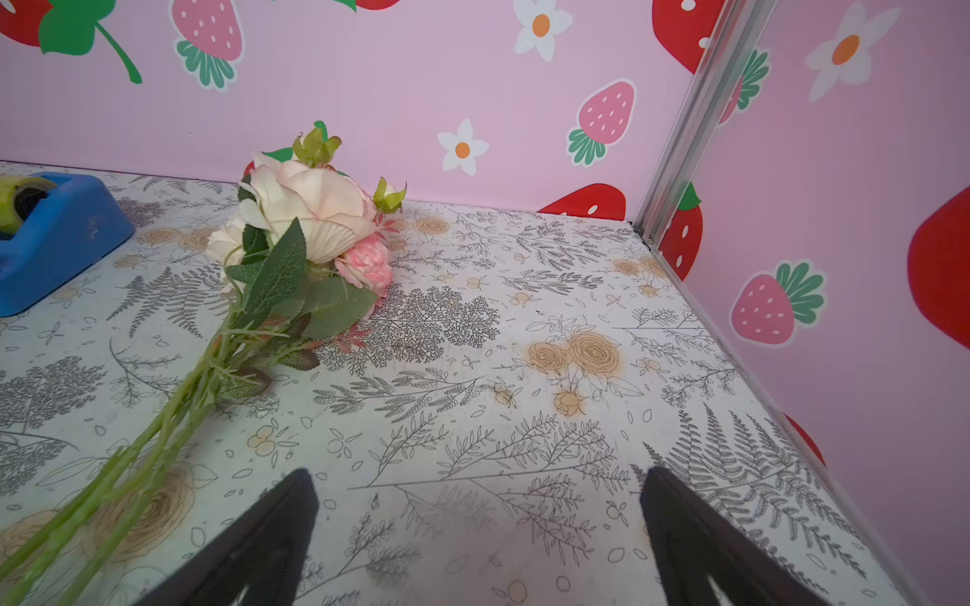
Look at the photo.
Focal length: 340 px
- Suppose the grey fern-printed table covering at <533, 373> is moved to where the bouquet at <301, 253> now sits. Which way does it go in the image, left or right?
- left
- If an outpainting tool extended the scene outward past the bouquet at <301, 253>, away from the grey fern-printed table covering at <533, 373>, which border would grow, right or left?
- left
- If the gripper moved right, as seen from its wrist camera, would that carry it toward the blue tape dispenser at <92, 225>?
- no
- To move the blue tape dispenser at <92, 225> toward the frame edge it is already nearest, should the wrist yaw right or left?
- right
